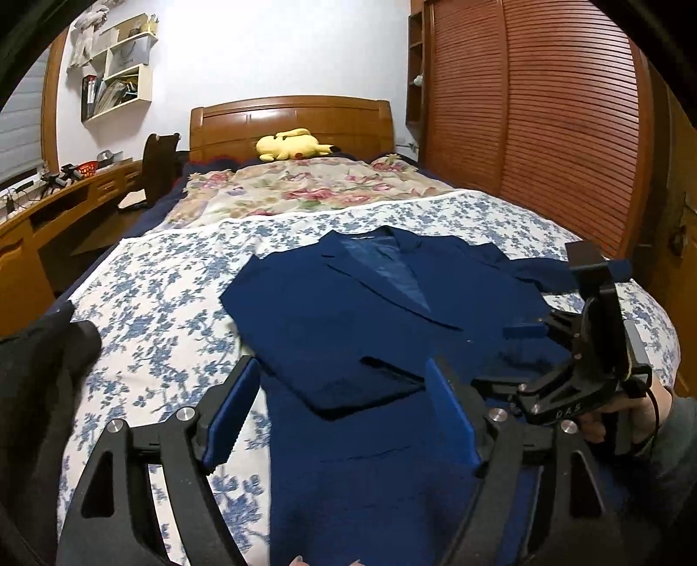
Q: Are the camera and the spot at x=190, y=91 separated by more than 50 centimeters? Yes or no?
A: yes
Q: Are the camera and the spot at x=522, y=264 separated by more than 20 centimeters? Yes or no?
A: yes
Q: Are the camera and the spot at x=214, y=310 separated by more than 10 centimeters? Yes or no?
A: yes
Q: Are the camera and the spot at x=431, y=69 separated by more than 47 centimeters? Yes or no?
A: yes
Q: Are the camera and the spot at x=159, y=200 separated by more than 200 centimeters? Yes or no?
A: no
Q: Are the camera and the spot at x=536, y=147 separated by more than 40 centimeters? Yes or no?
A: yes
